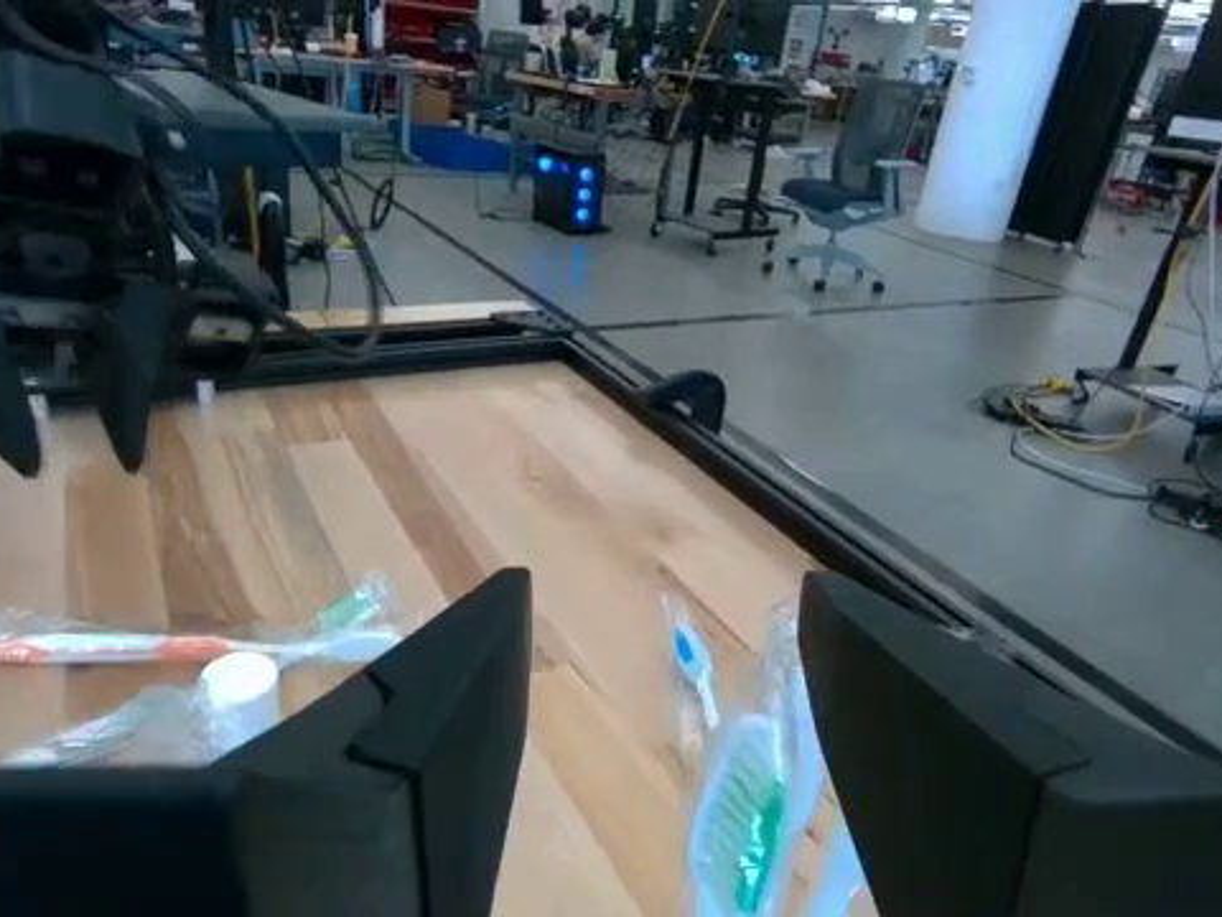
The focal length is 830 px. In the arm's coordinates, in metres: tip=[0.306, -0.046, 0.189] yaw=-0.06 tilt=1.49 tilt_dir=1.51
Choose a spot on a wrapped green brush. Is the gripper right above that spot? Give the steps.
Wrapped green brush: pixel (744, 821)
Spot straight below the gripper: below the picture
Offset right in the picture: about 0.019 m
Offset up in the picture: about 0.004 m
Picture right, in the arm's axes = (cos(yaw), sin(yaw)) = (cos(-0.06), sin(-0.06)) = (0.998, -0.060)
Picture up, in the arm's axes = (-sin(yaw), cos(yaw)) = (0.060, 0.998)
Move = offset right * picture right + offset up * picture up = 0.019 * (0.998, -0.060) + 0.004 * (0.060, 0.998) = (0.019, 0.003) m
New position = tip + move = (0.306, -0.046) + (0.019, 0.003) = (0.325, -0.043) m
Distance to move = sqrt(0.019^2 + 0.003^2) = 0.019 m
Lined up (within 0.02 m)? 0.019 < 0.02, so yes
